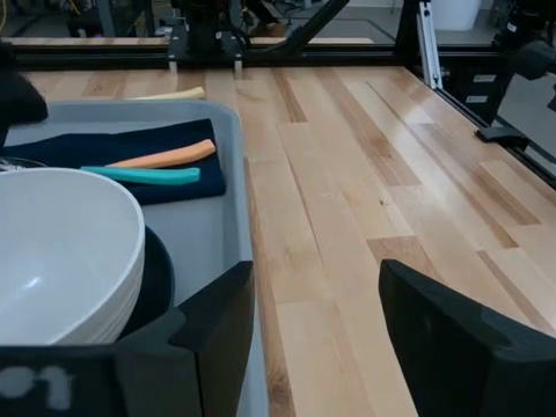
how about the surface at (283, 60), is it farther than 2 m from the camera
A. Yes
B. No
B

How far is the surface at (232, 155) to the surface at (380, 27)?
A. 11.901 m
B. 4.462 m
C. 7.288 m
B

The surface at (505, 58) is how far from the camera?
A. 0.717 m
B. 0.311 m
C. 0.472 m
A

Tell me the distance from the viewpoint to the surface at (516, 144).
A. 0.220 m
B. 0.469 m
B

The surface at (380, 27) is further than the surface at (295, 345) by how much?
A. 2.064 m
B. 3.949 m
B

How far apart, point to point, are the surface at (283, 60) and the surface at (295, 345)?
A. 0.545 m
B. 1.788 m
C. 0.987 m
A

